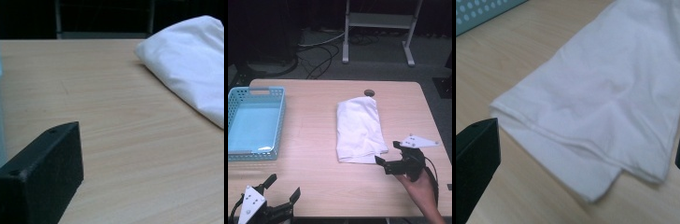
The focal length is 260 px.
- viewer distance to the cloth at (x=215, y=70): 38.3cm
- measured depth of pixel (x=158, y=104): 32.4cm
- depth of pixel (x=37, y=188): 7.1cm
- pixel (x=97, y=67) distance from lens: 43.8cm
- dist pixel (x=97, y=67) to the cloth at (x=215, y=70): 19.2cm
